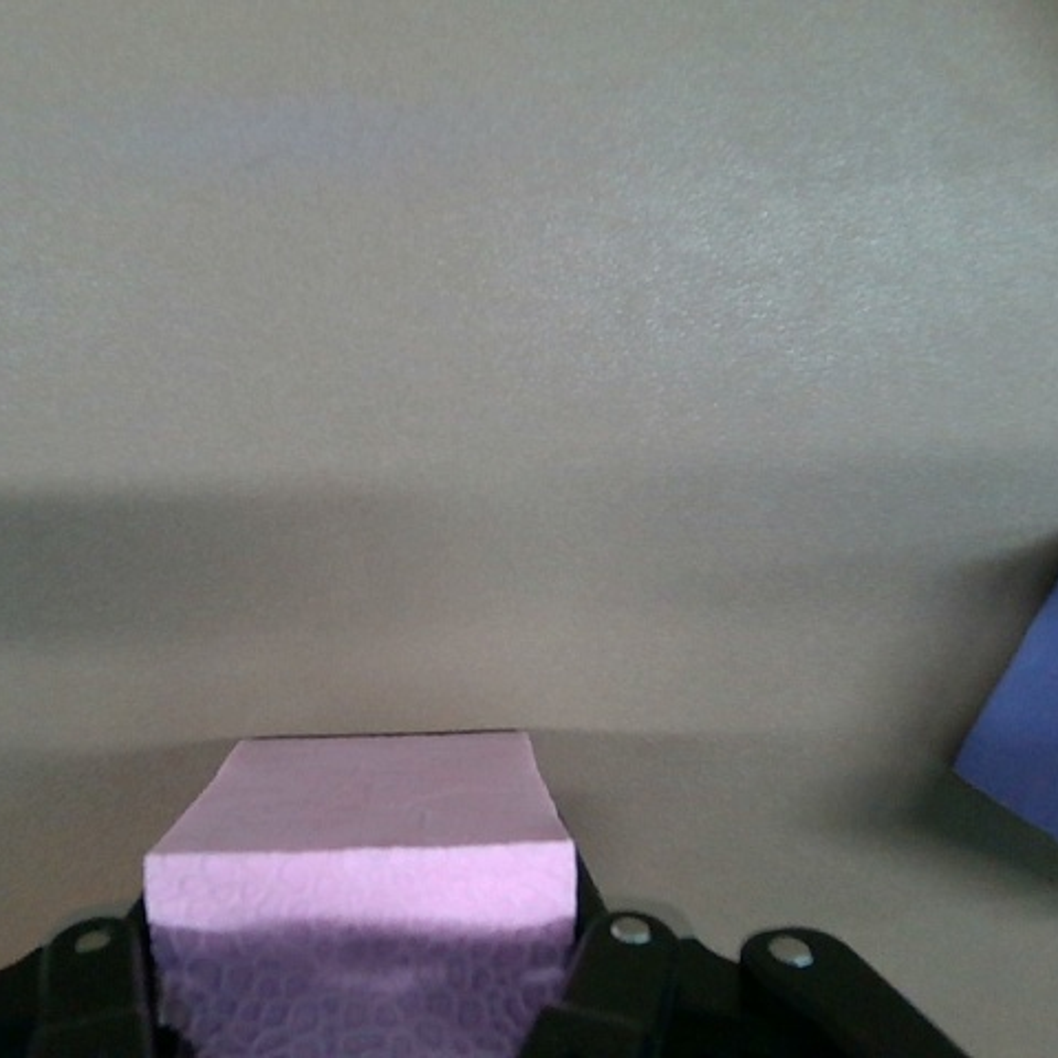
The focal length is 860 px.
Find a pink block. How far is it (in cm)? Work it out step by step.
Position in the image: (355, 898)
Opposite edges: (146, 894), (574, 894)
Apparent span = 574 - 146 = 428 px
True span ~ 5.7 cm
Depth = focal length * true span / apparent span = 860 * 5.7 / 428 = 11.5 cm
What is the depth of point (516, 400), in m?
0.166
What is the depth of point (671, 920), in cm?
18.2
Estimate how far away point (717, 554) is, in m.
0.171
